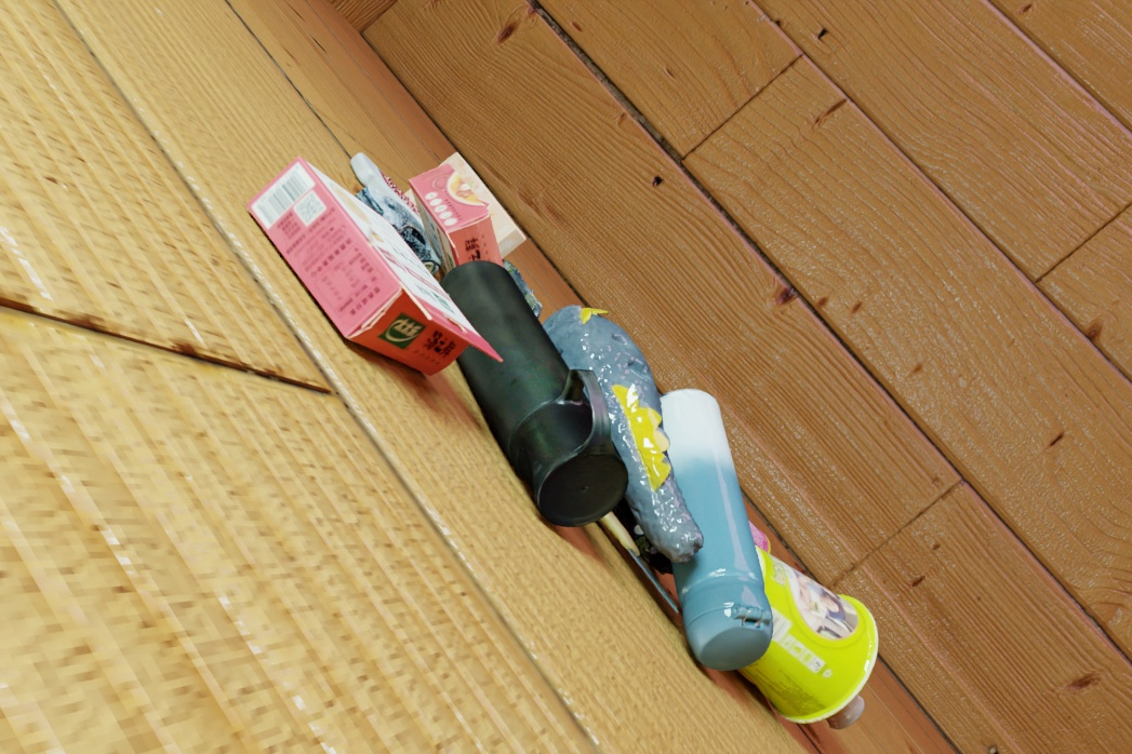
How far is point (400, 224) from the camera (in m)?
0.834
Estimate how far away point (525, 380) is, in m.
0.647
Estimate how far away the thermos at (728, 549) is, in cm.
73.7
